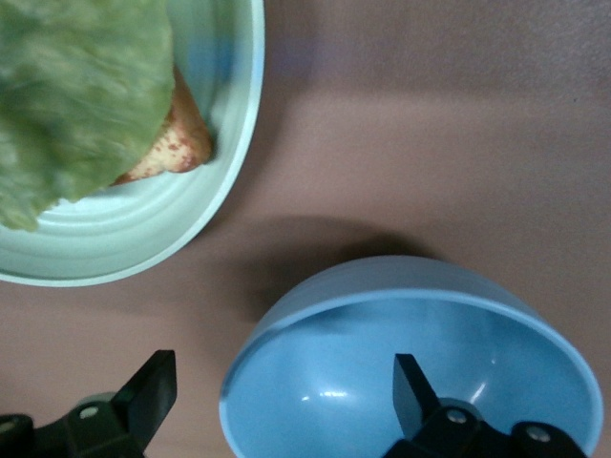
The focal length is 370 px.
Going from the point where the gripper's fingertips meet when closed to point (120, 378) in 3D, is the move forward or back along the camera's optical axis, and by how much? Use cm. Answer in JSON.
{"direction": "forward", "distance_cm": 6.0}

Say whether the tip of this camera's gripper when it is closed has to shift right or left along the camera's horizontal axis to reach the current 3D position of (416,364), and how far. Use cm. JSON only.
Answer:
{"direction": "right", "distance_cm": 5.1}

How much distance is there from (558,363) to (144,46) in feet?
0.53

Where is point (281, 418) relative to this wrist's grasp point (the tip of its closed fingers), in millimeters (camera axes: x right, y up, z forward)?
(-2, -23, 5)

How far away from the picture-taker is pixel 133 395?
116 mm

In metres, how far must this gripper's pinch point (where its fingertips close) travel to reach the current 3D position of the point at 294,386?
0.02

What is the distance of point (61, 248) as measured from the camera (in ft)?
0.53

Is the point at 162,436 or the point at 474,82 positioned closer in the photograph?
the point at 474,82

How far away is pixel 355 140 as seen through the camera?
142 mm

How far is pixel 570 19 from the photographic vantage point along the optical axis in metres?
0.12

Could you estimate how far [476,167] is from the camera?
14.2 centimetres

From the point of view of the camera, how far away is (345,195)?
15.3cm

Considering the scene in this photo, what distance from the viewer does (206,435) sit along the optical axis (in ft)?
0.80

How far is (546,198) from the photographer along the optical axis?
14.5cm

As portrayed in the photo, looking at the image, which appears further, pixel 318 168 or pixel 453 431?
pixel 318 168

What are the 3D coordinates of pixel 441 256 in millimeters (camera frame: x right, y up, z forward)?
(58, -10, 162)

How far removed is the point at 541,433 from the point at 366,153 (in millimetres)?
103

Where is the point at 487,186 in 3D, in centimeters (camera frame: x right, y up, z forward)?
(7.0, 1.8, 14.5)

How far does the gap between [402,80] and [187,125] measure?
76 mm

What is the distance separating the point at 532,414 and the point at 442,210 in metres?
0.09

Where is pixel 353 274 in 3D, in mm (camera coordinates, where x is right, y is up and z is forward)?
(15, -13, 121)

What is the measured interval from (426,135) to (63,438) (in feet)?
0.49

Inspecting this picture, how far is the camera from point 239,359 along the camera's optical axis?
0.13 metres

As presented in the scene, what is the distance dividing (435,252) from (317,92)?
0.08m

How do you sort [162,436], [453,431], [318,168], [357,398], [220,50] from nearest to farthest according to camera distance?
[453,431], [220,50], [318,168], [357,398], [162,436]

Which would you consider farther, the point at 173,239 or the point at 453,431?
the point at 173,239

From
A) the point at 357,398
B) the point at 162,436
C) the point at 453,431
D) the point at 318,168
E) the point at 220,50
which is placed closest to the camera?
the point at 453,431
